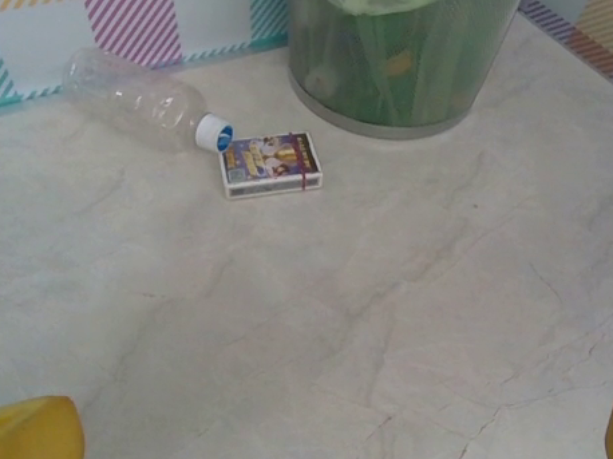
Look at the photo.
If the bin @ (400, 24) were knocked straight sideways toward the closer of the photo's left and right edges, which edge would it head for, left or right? Right.
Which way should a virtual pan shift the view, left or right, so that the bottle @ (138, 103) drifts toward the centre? Left.
